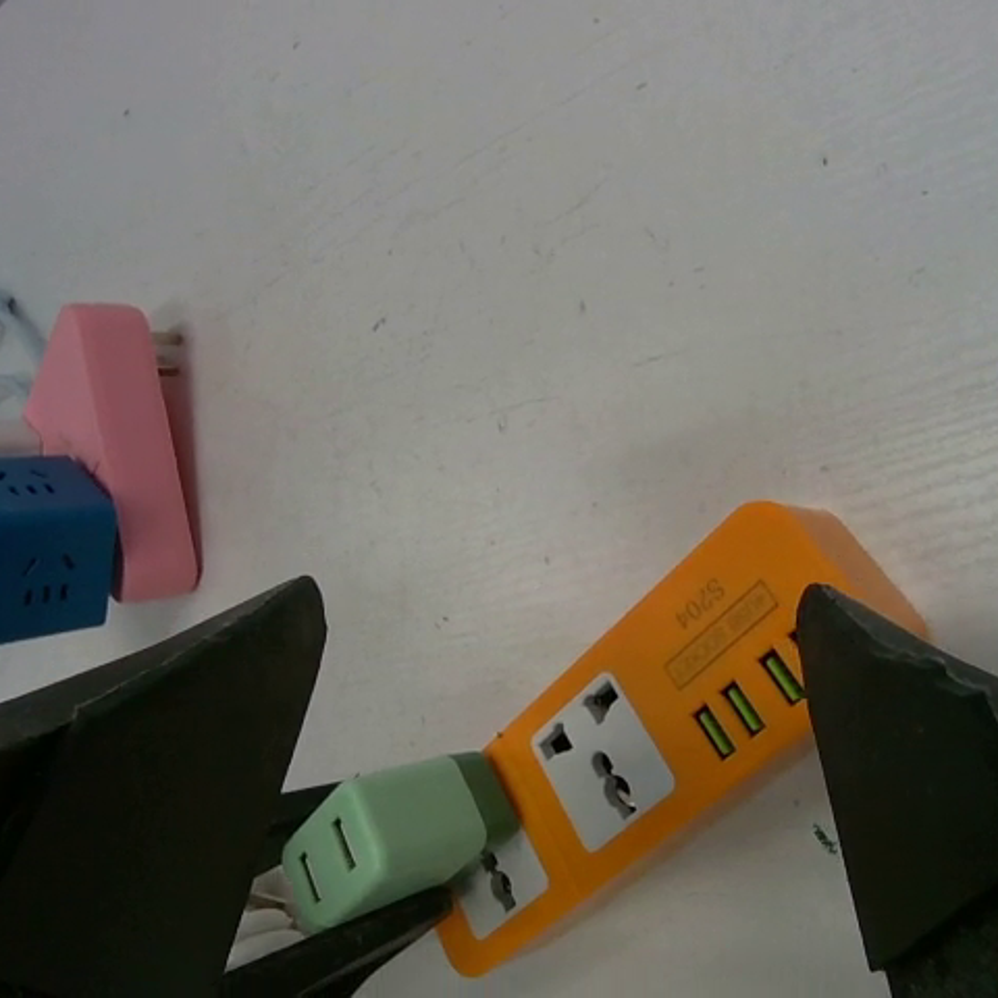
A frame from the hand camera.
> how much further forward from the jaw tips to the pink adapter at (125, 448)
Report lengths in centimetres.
16.1
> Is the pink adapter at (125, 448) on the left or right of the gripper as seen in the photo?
left
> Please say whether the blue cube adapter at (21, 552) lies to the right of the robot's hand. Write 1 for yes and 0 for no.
0
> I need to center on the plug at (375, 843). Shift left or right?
left
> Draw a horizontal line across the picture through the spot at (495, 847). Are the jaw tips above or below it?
above
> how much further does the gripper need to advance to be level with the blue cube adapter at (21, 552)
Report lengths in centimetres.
10.3
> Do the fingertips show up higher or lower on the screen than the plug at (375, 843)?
higher
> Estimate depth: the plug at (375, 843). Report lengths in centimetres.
18.6
